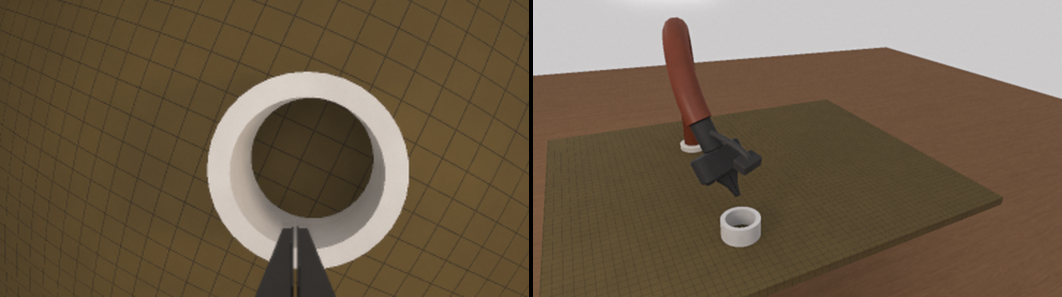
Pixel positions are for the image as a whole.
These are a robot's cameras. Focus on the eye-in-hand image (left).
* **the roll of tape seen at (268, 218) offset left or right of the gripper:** 1.5 cm to the left
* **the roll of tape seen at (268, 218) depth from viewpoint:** 19.8 cm
